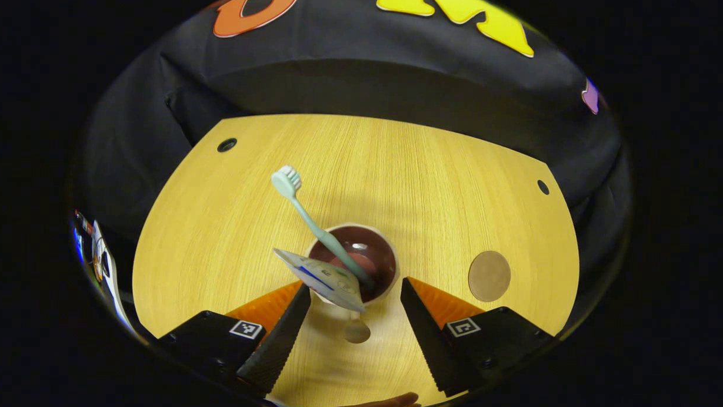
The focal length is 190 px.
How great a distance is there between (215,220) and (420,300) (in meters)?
0.32

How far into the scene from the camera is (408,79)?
288mm

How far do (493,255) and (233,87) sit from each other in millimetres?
673

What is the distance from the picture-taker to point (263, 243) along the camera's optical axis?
0.23m

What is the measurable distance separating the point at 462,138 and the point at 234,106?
598 millimetres

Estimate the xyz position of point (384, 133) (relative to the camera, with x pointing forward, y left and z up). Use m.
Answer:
(0.377, -0.050, 0.169)

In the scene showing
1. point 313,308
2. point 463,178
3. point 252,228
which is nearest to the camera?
point 313,308

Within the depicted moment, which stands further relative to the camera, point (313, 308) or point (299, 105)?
point (299, 105)

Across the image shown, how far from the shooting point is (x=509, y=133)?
356mm

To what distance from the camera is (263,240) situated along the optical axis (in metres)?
0.24

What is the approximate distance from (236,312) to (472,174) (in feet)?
1.34

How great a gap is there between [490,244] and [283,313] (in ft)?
0.98

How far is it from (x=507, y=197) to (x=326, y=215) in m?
0.35

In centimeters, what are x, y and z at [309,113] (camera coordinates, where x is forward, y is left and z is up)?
(38.9, 12.3, 24.2)

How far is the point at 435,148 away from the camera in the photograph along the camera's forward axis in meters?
0.36

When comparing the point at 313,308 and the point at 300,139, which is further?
the point at 300,139

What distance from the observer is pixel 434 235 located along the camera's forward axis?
25.2 cm

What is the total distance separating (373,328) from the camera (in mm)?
180

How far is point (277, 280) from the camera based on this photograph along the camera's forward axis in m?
0.21

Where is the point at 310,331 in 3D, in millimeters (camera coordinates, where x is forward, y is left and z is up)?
(174, 62, -178)

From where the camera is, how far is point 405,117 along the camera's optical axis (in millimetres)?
382

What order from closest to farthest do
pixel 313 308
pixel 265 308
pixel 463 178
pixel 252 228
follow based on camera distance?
1. pixel 265 308
2. pixel 313 308
3. pixel 252 228
4. pixel 463 178
